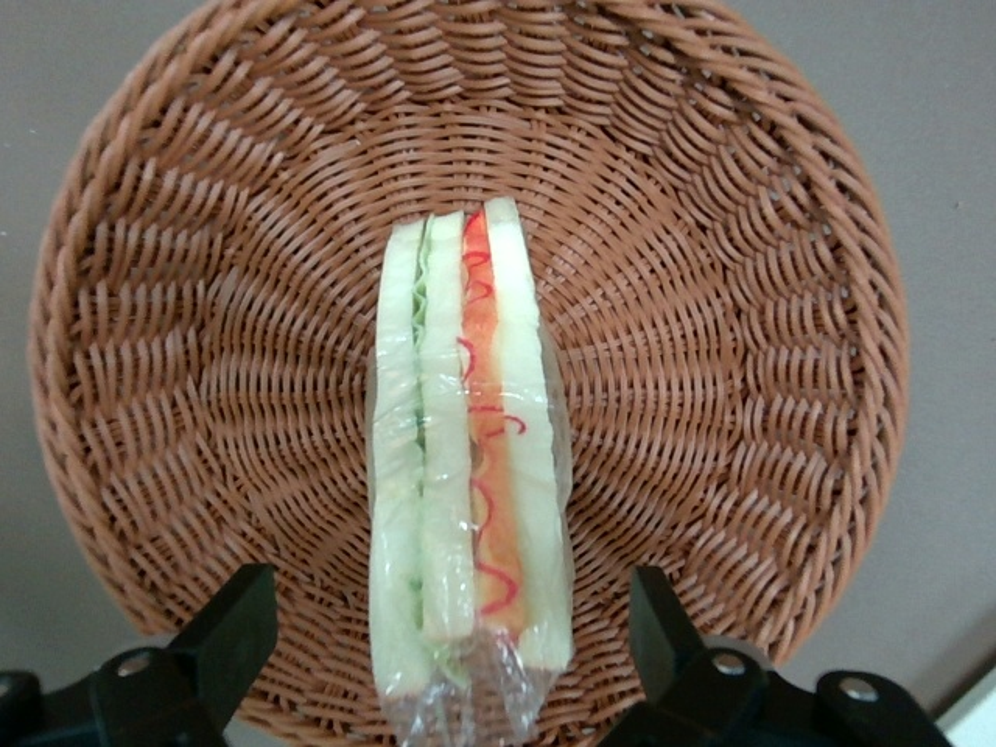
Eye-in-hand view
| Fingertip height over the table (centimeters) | 10 |
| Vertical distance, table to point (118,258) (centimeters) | 4 |
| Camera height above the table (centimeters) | 25 |
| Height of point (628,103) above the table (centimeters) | 3 |
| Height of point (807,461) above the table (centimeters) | 4 |
